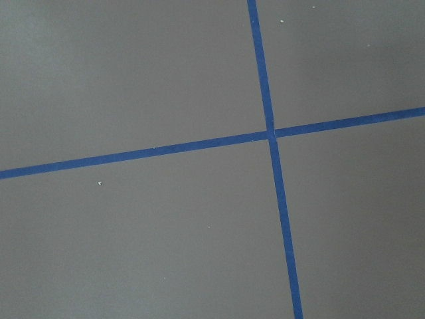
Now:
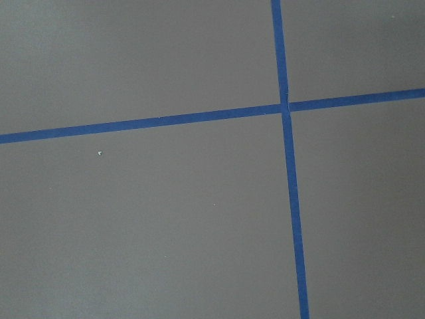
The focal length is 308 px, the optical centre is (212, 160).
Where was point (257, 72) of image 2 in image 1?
[244, 102]
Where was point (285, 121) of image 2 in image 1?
[272, 147]
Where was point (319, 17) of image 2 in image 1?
[298, 49]
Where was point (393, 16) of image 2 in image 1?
[369, 44]
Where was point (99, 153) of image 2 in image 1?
[100, 183]
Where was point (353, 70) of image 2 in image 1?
[334, 96]
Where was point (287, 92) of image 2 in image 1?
[272, 120]
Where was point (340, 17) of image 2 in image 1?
[319, 48]
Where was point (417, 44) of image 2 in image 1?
[393, 69]
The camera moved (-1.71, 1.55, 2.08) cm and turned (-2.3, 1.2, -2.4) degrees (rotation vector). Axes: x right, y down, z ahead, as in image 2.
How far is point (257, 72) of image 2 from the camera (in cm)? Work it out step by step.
Match in image 1: (244, 102)
Lens distortion: small
Corrected for the turn = (244, 102) rotated by (2.3, -1.2, 2.4) degrees = (240, 90)
Disparity in y = 90 - 72 = 18 px
Pixels from centre = 90 - 160 = -70 px
Depth = (focal length · move down - pixels from centre · move ahead) / disparity = (308 · 1.55 - (-70) · 2.08) / 18 = (477.4 - (-145.6)) / 18 = 623 / 18 = 34.6 cm
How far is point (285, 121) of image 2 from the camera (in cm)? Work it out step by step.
Match in image 1: (272, 147)
Lens distortion: small
Corrected for the turn = (272, 147) rotated by (2.3, -1.2, 2.4) degrees = (266, 137)
Disparity in x = 266 - 285 = -19 px
Pixels from centre = 266 - 212 = 54 px
Depth = (focal length · move right - pixels from centre · move ahead) / disparity = (308 · (-1.71) - 54 · 2.08) / (-19) = (-526.68 - 112.32) / (-19) = -639 / (-19) = 33.6 cm
